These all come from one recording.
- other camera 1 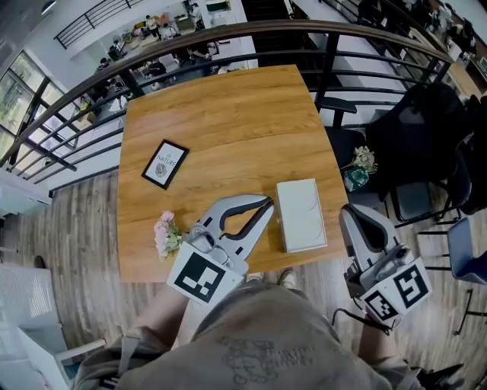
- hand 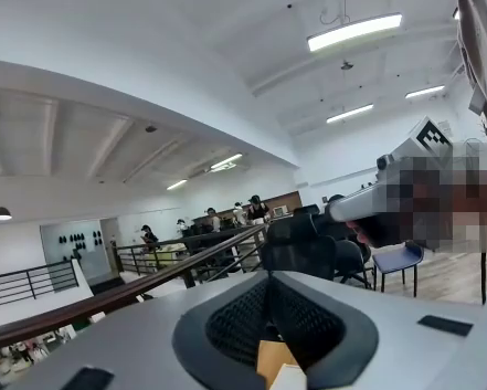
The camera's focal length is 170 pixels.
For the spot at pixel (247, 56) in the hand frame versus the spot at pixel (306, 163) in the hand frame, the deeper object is the spot at pixel (306, 163) in the hand frame.
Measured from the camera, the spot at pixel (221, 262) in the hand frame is 295 cm away.
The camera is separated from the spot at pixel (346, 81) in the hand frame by 285 cm.
